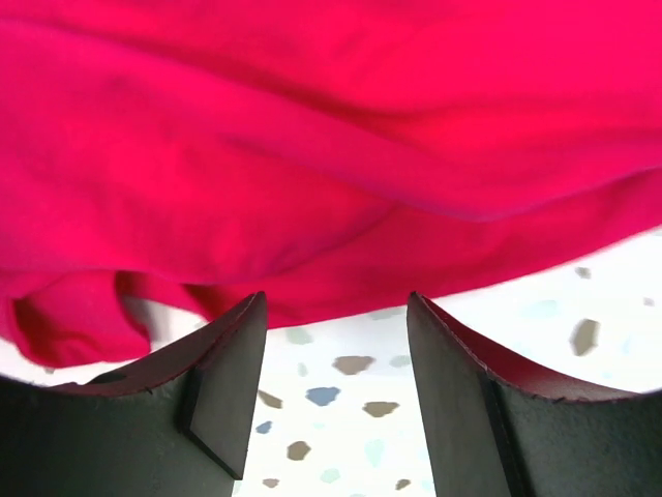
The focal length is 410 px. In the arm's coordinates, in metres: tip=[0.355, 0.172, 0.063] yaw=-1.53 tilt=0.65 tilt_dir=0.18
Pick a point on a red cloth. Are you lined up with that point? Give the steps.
Red cloth: at (341, 155)
Where the gripper would land if it went straight down: (347, 269)
Gap right in the picture ≈ 0.000 m
Gap up in the picture ≈ 0.053 m
Picture right, in the arm's axes = (cos(yaw), sin(yaw)) = (cos(-1.53), sin(-1.53)) = (0.041, -0.999)
Picture up, in the arm's axes = (-sin(yaw), cos(yaw)) = (0.999, 0.041)
Move = gap right · picture right + gap up · picture up = 0.000 · (0.041, -0.999) + 0.053 · (0.999, 0.041) = (0.053, 0.002) m
Goal = tip + move = (0.355, 0.172) + (0.053, 0.002) = (0.408, 0.174) m
Length of the move = √(0.053² + 0.002²) = 0.053 m
Lined up (within 0.02 m)? 0.053 ≥ 0.02, so no
